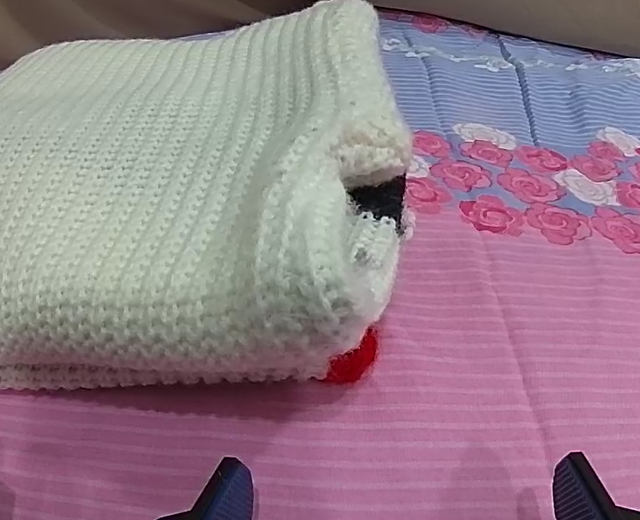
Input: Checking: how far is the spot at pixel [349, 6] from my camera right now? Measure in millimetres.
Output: ~231 millimetres
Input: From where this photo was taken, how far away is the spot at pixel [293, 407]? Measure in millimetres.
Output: ~159 millimetres
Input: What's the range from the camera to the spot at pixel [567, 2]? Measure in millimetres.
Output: ~429 millimetres
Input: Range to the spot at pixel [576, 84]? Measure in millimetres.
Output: ~367 millimetres
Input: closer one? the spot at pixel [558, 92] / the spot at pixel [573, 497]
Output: the spot at pixel [573, 497]
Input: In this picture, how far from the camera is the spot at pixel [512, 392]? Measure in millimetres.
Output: ~161 millimetres
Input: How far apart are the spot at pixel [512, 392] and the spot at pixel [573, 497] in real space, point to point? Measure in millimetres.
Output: ~71 millimetres
